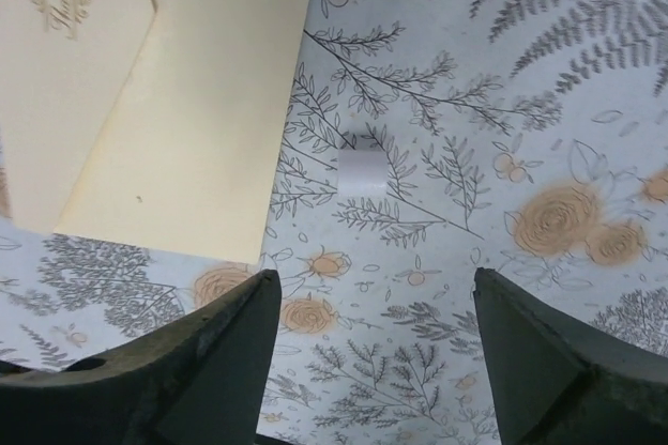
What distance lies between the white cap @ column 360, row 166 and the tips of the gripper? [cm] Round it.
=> 7 cm.
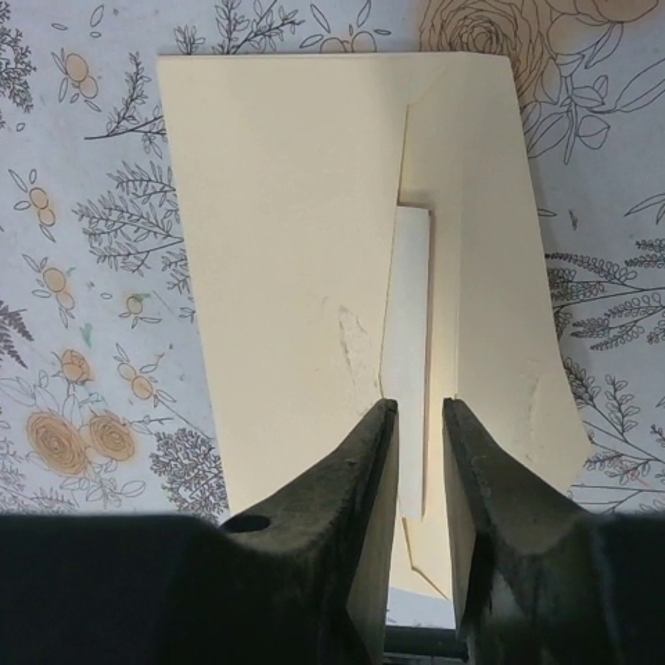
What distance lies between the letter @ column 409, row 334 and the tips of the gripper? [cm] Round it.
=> 7 cm.
